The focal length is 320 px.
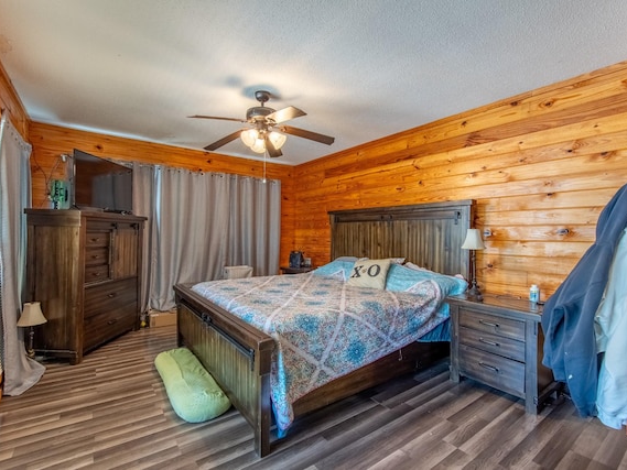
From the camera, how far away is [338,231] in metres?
4.52

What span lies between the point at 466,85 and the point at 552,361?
2.11 metres

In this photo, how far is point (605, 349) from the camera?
1691 mm

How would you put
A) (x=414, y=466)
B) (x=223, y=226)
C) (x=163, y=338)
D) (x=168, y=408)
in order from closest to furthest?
(x=414, y=466) → (x=168, y=408) → (x=163, y=338) → (x=223, y=226)

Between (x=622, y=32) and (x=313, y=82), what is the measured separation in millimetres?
1961

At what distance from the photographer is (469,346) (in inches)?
104

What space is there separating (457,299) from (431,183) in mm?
1387

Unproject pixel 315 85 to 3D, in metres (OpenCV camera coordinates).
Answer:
(0.02, -1.23, 2.64)

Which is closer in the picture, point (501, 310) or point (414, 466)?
point (414, 466)

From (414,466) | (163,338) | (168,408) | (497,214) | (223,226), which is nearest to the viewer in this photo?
(414,466)

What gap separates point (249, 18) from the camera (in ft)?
6.01

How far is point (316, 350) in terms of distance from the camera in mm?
2059

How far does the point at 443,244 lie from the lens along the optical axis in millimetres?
3273

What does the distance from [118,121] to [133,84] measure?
116 centimetres

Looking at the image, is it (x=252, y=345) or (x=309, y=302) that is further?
(x=309, y=302)

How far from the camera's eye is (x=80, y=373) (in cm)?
282

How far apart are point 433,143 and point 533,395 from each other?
2.48m

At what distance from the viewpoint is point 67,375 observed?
277cm

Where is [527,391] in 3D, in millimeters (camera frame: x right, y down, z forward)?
(1506, 1102, 2262)

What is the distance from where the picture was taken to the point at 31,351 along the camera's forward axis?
3.00 m

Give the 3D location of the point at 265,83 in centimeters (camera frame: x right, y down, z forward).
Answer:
(-39, -122, 260)

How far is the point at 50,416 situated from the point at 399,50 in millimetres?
3365

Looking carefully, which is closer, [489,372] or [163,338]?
[489,372]
